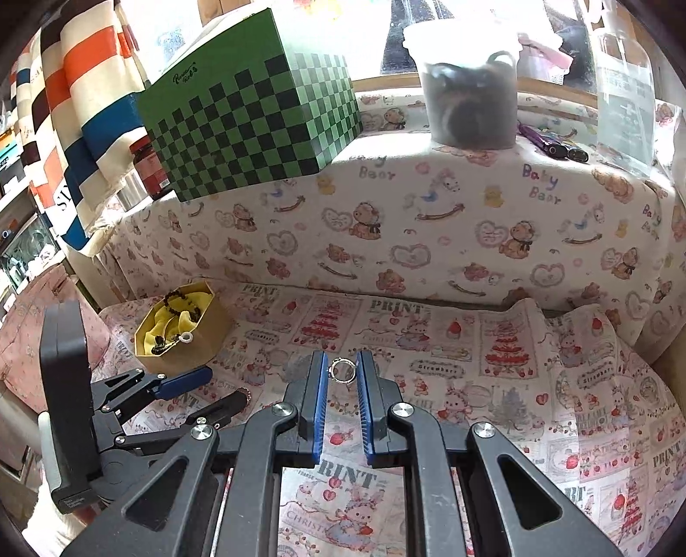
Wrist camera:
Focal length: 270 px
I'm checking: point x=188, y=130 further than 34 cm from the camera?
no
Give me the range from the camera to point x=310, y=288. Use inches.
12.3 in
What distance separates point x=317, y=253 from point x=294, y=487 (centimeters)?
21.5 cm
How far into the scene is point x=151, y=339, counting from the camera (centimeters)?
25.6 cm
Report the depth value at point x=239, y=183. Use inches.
8.2 in
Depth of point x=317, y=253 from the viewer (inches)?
10.7 in
